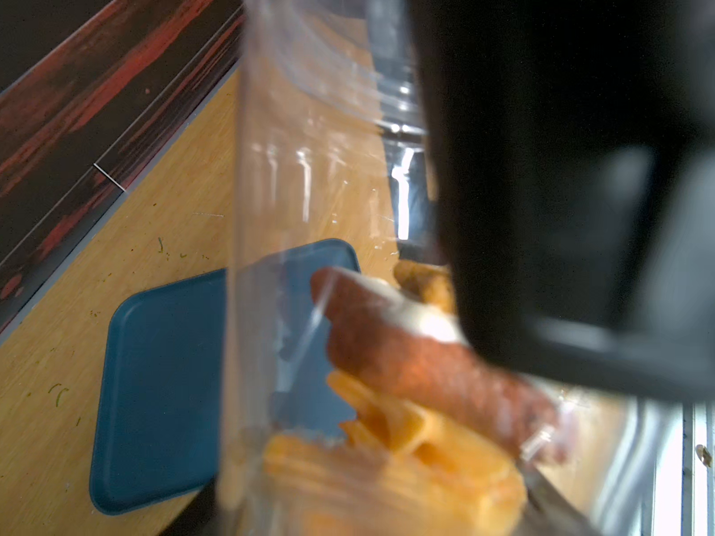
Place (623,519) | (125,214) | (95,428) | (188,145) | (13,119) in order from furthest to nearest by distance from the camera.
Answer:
(188,145), (125,214), (13,119), (95,428), (623,519)

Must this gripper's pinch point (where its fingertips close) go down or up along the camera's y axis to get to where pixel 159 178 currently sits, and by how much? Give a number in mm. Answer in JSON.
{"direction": "up", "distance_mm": 184}

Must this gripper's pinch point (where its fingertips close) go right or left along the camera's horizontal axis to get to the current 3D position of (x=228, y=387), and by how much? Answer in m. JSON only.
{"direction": "left", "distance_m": 0.144}

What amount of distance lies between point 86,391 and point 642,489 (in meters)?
0.580

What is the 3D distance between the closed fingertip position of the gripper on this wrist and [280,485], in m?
0.034

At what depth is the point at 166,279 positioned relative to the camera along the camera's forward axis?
0.409 metres

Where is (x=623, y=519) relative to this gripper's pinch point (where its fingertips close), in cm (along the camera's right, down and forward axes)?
(22.8, 15.5, 15.4)

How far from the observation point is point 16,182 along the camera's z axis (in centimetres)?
39.3

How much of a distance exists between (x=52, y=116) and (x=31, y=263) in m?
0.183

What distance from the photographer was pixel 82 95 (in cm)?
42.6

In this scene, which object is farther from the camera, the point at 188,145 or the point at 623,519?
the point at 188,145

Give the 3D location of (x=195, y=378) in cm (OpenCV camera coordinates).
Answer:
(-18.2, 11.7, 34.7)

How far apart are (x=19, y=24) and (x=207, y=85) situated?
0.255 metres

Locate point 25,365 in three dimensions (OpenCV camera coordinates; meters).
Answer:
(-0.402, 0.111, 0.383)

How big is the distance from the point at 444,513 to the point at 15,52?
0.575 m

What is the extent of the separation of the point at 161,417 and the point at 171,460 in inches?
1.73

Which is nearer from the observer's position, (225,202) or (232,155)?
(225,202)

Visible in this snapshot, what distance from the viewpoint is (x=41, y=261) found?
1.426 ft

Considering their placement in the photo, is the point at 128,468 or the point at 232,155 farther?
the point at 232,155

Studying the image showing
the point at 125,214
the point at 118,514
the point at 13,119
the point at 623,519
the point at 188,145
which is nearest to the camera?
the point at 623,519

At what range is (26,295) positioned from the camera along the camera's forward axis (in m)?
0.424

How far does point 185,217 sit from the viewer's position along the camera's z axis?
451 mm

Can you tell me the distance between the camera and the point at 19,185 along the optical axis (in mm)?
396

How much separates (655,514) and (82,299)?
2.183ft

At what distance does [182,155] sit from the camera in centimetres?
50.7

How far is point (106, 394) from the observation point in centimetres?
34.9

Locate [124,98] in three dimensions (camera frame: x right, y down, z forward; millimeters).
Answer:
(-348, -239, 470)
